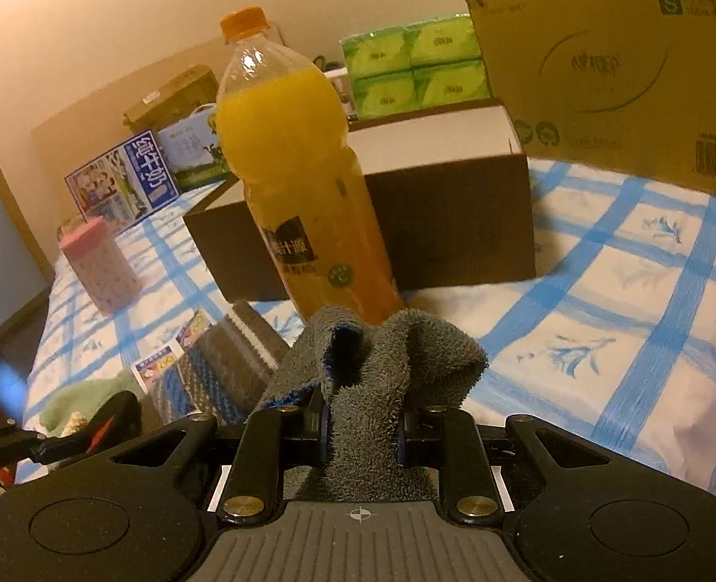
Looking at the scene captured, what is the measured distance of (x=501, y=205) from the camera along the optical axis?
296mm

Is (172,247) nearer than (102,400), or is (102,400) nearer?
(102,400)

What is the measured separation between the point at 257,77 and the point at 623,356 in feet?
0.99

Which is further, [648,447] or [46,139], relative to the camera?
[46,139]

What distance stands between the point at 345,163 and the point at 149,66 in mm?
1772

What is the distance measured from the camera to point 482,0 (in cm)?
44.4

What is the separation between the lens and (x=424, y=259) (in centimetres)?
34.7

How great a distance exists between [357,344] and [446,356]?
0.099ft

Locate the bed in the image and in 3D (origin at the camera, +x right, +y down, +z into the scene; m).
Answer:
[626,311], at (0.212, 0.016, 0.262)

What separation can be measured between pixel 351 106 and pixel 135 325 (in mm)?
573

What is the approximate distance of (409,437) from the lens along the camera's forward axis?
90 millimetres

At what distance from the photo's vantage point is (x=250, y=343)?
0.29 metres

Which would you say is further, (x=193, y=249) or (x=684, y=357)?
(x=193, y=249)

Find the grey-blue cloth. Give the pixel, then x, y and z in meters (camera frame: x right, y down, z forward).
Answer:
(376, 353), at (0.006, 0.020, 0.128)

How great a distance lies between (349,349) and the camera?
132 mm

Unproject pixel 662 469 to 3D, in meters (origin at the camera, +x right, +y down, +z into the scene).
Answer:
(0.172, 0.100, 0.159)

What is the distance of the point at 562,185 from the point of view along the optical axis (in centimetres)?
45.5

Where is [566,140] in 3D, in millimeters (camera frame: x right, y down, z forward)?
(300, -219, 491)

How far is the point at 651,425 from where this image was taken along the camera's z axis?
0.592ft
